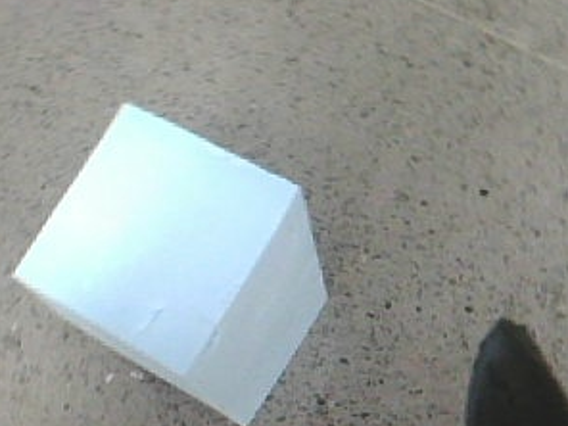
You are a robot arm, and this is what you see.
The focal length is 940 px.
Out of point (79, 91) and point (405, 396), which one is the farther away?
point (79, 91)
How far back from the lens is point (425, 283) in millimeters? A rough figure will do. Leave out the unit.
363
Can you estimate how far point (425, 283) is from point (405, 396) in millimeters? A rough figure will do. Leave out the unit.
44
